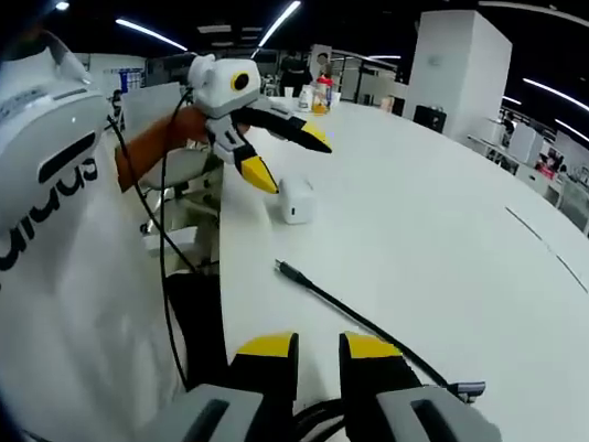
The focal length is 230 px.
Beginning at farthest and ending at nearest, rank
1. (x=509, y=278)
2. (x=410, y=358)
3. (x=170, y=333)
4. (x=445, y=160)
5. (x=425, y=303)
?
(x=445, y=160)
(x=170, y=333)
(x=509, y=278)
(x=425, y=303)
(x=410, y=358)

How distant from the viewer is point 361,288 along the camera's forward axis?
0.185 metres

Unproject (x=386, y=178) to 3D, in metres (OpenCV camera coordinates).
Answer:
(0.168, -0.081, 0.401)

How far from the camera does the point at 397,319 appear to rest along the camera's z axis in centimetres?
15.8

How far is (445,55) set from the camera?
2.008 meters

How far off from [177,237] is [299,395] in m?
0.441

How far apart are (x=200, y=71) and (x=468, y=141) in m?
3.229

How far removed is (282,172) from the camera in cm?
37.6

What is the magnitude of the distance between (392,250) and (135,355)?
0.340 meters

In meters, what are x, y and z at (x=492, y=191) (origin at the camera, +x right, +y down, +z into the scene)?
(0.531, -0.091, 0.457)

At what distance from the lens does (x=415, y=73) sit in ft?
8.639

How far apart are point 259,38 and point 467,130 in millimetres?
5374

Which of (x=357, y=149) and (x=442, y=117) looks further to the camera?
(x=442, y=117)

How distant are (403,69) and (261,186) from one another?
3.972 metres

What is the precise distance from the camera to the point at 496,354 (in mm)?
116

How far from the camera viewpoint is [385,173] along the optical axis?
42.1 cm

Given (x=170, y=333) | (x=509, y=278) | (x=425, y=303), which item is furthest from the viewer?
(x=170, y=333)

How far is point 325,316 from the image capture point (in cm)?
16.0

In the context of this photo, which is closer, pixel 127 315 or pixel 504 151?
pixel 127 315

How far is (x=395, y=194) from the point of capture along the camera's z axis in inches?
13.53

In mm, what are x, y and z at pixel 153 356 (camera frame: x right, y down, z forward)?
(-198, 179, 234)

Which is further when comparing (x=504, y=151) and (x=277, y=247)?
(x=504, y=151)

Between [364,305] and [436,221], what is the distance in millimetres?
202
